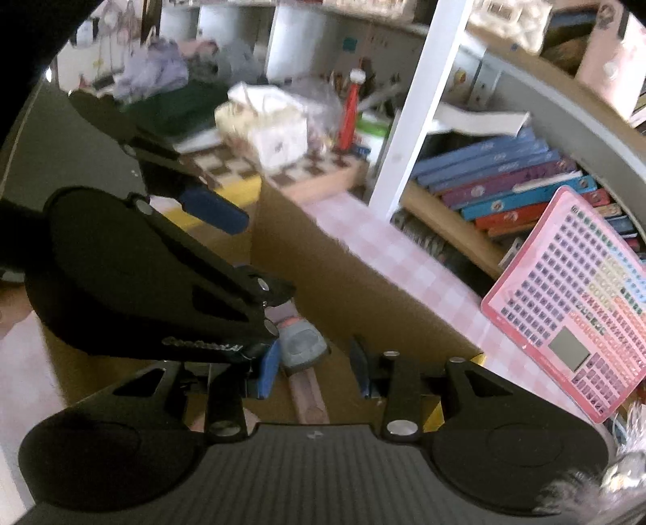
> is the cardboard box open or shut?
the cardboard box is open.
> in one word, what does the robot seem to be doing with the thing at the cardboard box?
grasping
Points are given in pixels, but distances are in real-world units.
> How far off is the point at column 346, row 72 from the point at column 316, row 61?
About 3.4 in.
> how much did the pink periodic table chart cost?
i can't tell its price from a photo.
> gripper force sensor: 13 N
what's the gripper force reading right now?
the gripper force sensor reads 13 N.
